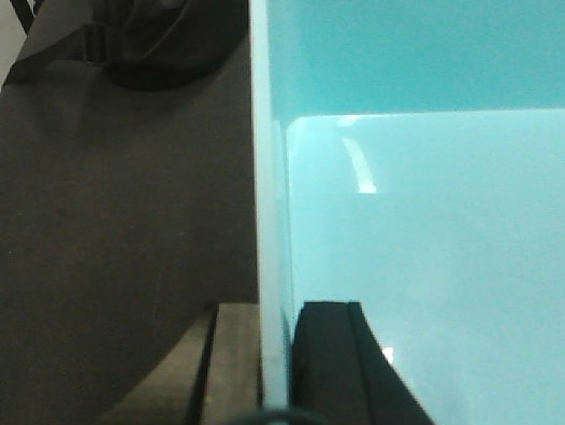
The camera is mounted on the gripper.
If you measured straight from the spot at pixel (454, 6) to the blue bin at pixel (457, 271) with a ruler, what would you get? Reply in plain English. About 103 mm apart.
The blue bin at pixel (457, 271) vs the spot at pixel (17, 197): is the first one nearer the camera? Yes.
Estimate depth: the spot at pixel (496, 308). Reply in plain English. It's 206 mm away.
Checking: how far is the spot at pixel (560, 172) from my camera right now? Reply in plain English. 217 mm or so.
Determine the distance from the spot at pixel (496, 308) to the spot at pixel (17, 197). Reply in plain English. They're about 462 mm apart.
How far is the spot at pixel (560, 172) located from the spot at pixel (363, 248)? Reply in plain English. Around 85 mm.
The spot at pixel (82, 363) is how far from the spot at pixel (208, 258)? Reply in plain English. Roughly 143 mm in a straight line.
